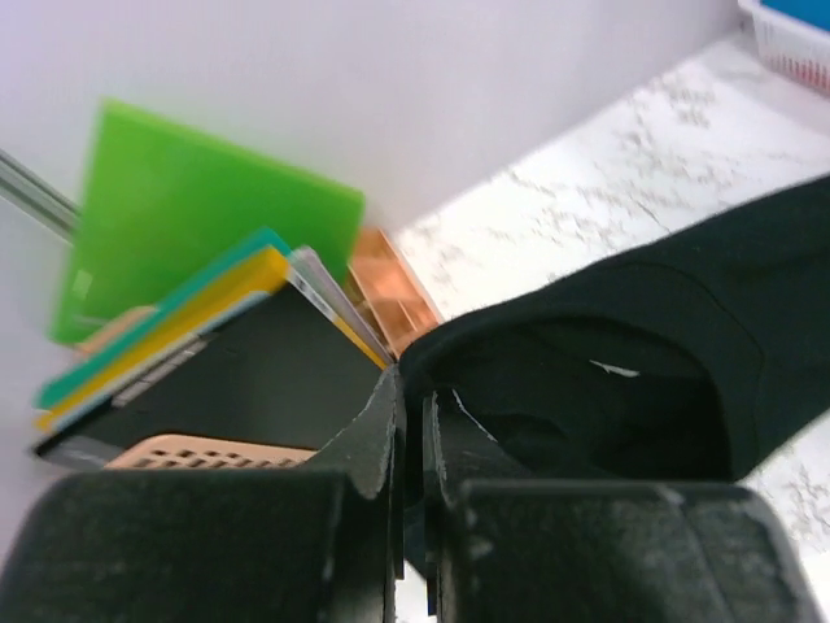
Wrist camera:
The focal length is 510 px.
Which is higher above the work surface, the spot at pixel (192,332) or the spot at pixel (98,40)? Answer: spot at pixel (98,40)
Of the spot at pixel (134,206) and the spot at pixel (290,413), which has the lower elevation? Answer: spot at pixel (290,413)
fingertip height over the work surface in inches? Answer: 17.5
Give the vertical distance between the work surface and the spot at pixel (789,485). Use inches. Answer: 0.0
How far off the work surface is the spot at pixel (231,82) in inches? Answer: 13.0
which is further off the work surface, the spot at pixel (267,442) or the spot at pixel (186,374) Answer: spot at pixel (186,374)
